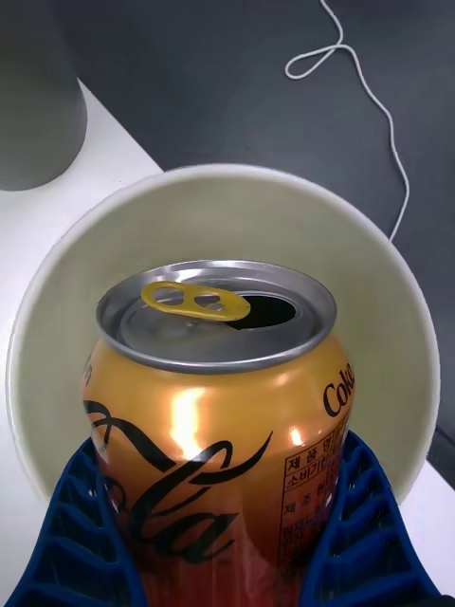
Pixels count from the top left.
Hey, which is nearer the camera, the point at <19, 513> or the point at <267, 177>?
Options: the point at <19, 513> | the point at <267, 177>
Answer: the point at <267, 177>
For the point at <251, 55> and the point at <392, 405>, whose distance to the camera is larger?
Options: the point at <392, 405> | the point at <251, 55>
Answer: the point at <251, 55>
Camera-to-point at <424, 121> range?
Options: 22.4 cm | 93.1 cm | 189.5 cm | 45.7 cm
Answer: 93.1 cm
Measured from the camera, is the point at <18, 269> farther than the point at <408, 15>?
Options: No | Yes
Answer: No
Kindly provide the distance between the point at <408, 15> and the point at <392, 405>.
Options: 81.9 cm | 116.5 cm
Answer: 116.5 cm
